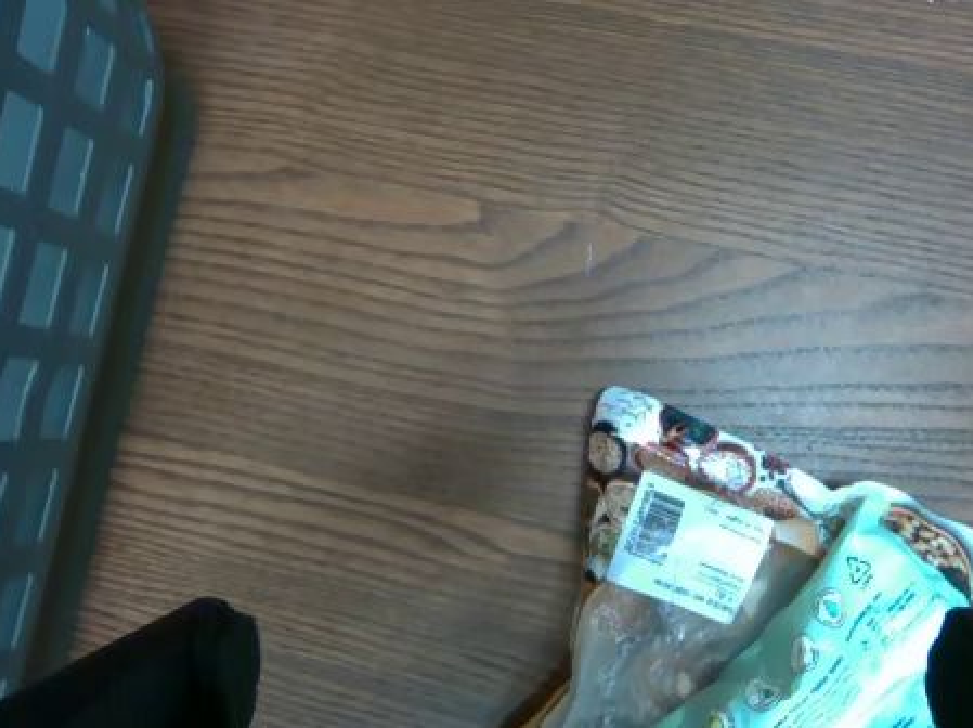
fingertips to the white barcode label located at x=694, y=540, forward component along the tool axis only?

12.3 centimetres

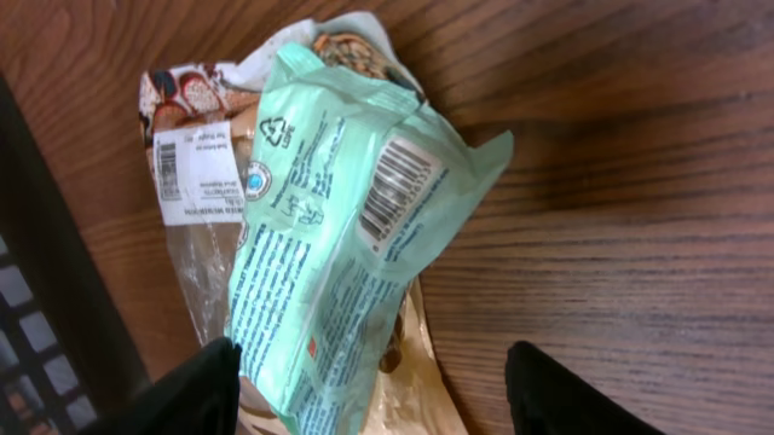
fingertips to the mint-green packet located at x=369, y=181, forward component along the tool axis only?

3.0 centimetres

